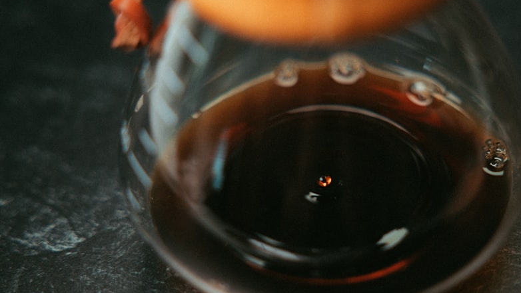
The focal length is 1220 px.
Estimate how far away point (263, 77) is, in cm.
42.2
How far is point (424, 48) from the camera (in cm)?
41.1
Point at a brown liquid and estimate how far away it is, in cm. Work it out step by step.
Position in the image: (329, 185)
Edge pixels: (150, 190), (508, 182)
Apparent size = √((508 - 150)² + (190 - 182)²) = 358 px
Physical size ≈ 11.4 cm
Depth = focal length · physical size / apparent size = 1220 · 11.4 / 358 = 38.8 cm
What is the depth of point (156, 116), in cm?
38.2
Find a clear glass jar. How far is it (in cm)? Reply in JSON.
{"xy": [327, 163], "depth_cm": 39.8}
